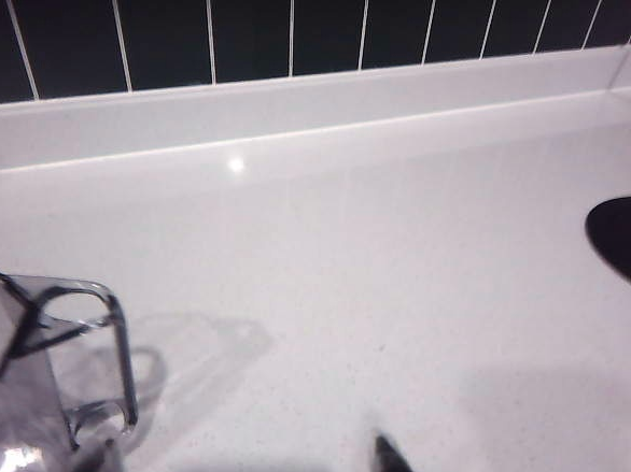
(1) How far to go forward till I'm level with the mug at 34,376?
Solution: 8 cm
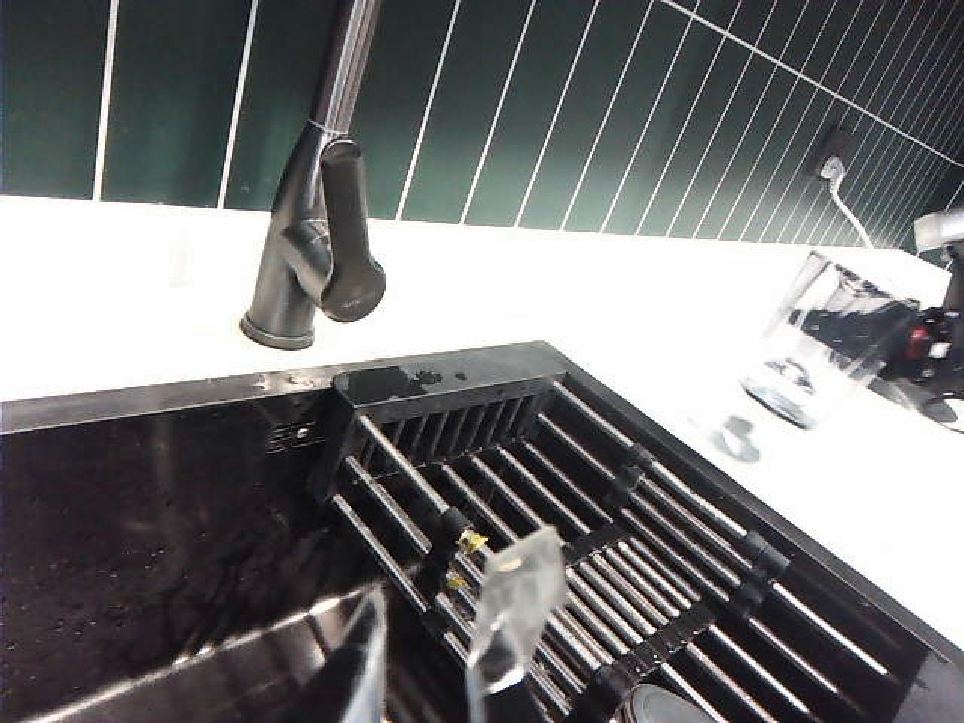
(2) How far to go forward till I'm level with the faucet at 308,255?
Solution: 31 cm
